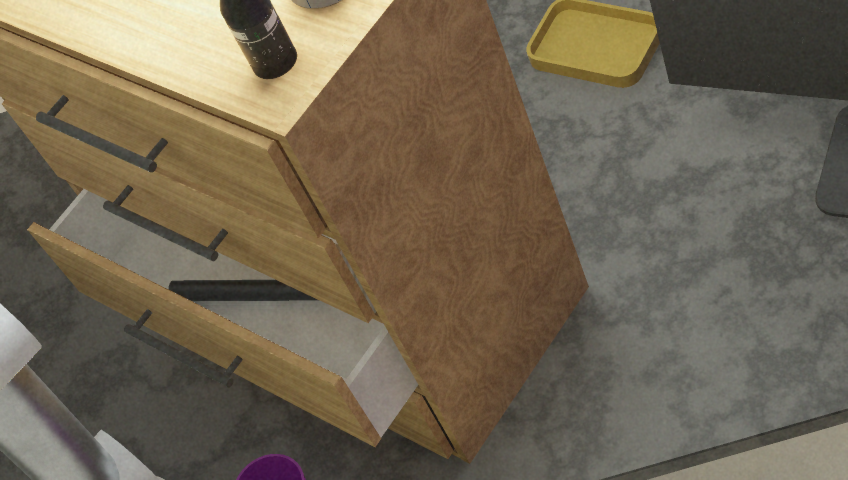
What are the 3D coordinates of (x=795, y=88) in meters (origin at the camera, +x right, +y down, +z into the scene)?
(0.436, -0.178, 1.804)

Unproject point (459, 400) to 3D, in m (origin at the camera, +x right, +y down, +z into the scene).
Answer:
(0.040, 0.180, 1.725)

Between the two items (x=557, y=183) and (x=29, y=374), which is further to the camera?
(x=557, y=183)

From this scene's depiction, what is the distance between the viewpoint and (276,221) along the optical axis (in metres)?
1.485

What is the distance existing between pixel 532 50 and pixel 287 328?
59.3cm

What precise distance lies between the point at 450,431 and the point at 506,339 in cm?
12.4

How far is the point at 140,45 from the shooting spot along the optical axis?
143.1cm

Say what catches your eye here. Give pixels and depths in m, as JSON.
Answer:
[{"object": "tray", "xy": [594, 42], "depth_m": 2.115}]

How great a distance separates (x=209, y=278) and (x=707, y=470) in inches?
42.72

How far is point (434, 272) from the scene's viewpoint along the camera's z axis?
1587mm

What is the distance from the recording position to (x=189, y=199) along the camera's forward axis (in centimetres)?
157.3

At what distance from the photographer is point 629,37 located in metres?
2.103

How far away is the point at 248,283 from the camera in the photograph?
5.886ft

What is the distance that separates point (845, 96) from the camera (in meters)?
1.785

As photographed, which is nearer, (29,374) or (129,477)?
(29,374)

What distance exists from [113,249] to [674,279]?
2.265ft

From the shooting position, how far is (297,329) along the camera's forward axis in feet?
5.801
